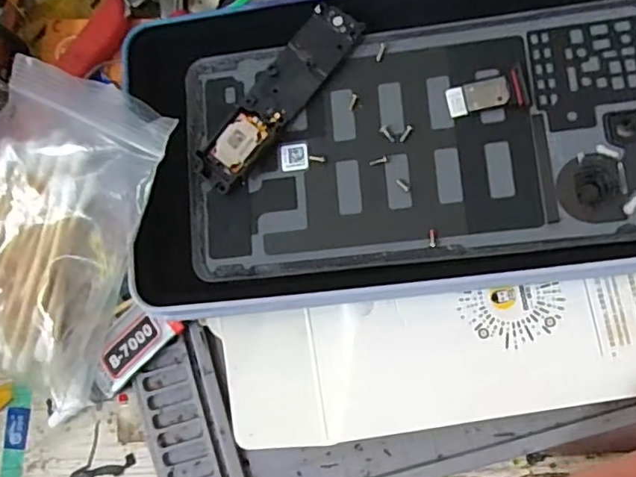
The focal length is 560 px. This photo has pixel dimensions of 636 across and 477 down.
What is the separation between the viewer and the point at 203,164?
181mm

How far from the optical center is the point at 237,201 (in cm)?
17.9

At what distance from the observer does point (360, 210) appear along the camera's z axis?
173 mm

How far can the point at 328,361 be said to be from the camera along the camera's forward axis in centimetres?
17.6

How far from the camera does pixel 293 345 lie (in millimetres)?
178

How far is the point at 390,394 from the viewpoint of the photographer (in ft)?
0.558

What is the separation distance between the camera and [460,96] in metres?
0.174

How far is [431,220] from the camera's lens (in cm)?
16.7

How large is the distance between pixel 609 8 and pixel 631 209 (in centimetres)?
6.3

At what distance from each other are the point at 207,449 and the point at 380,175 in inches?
4.22

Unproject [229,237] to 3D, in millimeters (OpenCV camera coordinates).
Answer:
(-28, 0, 178)

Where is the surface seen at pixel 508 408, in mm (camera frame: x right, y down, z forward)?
(57, 51, 165)

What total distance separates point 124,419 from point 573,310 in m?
0.156

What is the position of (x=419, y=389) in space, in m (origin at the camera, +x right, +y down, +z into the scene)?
(0.031, 0.046, 0.169)

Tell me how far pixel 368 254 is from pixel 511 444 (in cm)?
7.4

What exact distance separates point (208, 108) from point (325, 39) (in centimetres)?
4.4

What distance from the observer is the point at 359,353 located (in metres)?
0.174

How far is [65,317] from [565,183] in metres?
0.166
